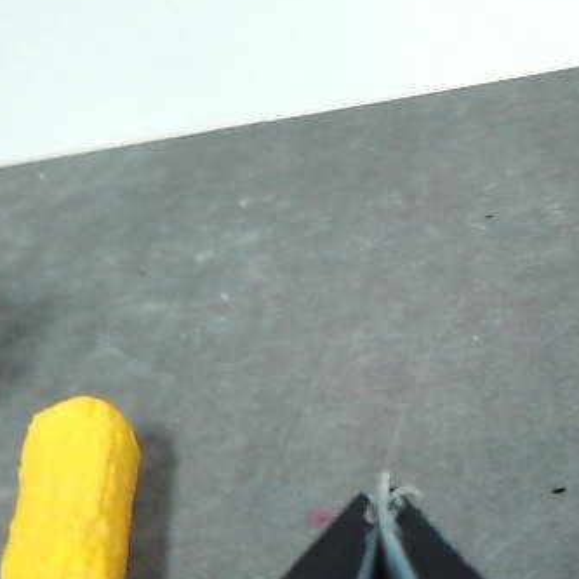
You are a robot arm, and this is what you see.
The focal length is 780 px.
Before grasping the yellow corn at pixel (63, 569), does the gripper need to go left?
Yep.
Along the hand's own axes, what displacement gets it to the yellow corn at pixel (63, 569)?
0.104m to the left, 0.082m down, 0.097m forward.
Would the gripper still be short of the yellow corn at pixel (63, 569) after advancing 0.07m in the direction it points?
Yep.
